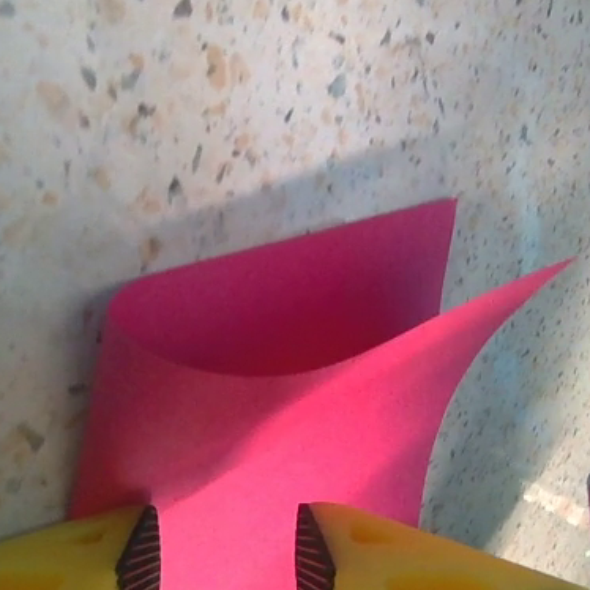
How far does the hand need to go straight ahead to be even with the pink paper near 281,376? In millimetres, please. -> 20 millimetres
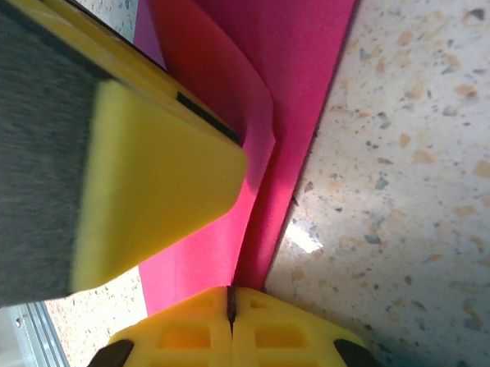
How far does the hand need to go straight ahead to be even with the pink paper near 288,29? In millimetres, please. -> 14 millimetres
